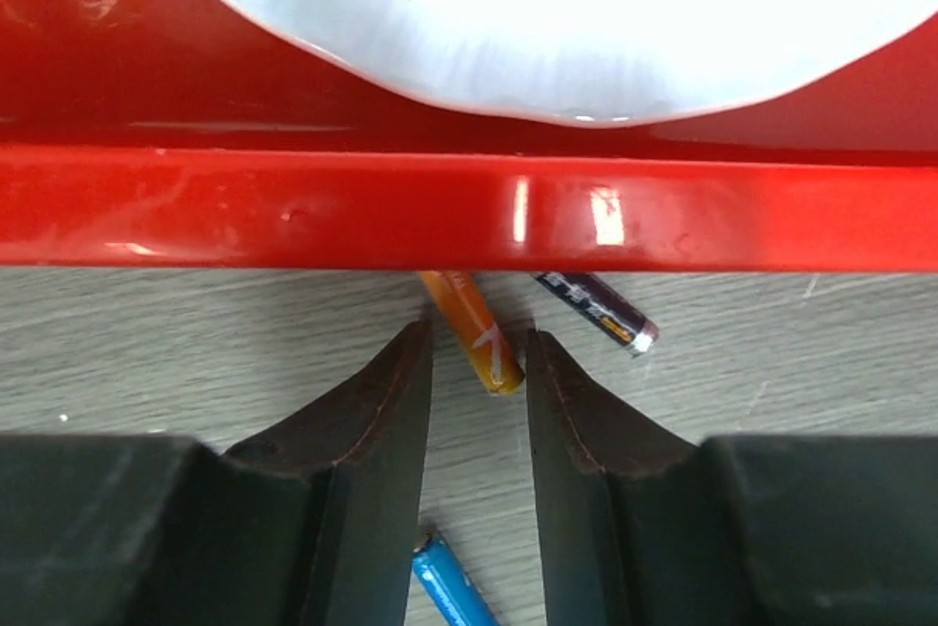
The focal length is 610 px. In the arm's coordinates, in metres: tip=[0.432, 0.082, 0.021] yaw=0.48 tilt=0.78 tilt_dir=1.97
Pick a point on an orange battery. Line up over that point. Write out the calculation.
Orange battery: pixel (452, 290)
Going straight down, the gripper lands at: (477, 340)
Error right in the image ≈ -0.007 m
Error up in the image ≈ 0.013 m
Image right, in the arm's axes = (cos(yaw), sin(yaw)) = (cos(0.48), sin(0.48)) = (0.887, 0.462)
Image up, in the arm's axes = (-sin(yaw), cos(yaw)) = (-0.462, 0.887)
Move = error right × image right + error up × image up = -0.007 × (0.887, 0.462) + 0.013 × (-0.462, 0.887) = (-0.012, 0.008) m
New position = tip + move = (0.432, 0.082) + (-0.012, 0.008) = (0.420, 0.090) m
Distance to move = √((-0.012)² + 0.008²) = 0.014 m
Lined up already (within 0.02 m)? 0.014 < 0.02, so yes
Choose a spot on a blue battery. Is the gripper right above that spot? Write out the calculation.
Blue battery: pixel (440, 570)
Going straight down, the gripper lands at: (477, 340)
Error right in the image ≈ -0.009 m
Error up in the image ≈ -0.058 m
Image right, in the arm's axes = (cos(yaw), sin(yaw)) = (cos(0.48), sin(0.48)) = (0.887, 0.462)
Image up, in the arm's axes = (-sin(yaw), cos(yaw)) = (-0.462, 0.887)
Move = error right × image right + error up × image up = -0.009 × (0.887, 0.462) + (-0.058) × (-0.462, 0.887) = (0.019, -0.056) m
New position = tip + move = (0.432, 0.082) + (0.019, -0.056) = (0.451, 0.026) m
Distance to move = √(0.019² + (-0.056)²) = 0.059 m
Lined up (within 0.02 m)? 0.059 ≥ 0.02, so no
